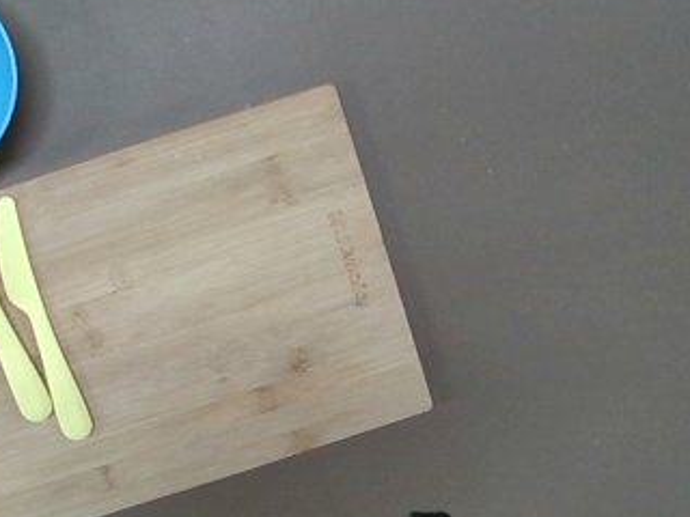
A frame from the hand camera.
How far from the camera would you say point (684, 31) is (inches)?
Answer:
24.1 inches
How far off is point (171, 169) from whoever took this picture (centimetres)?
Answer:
54.6 centimetres
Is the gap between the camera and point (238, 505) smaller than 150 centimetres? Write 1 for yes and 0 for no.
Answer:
1
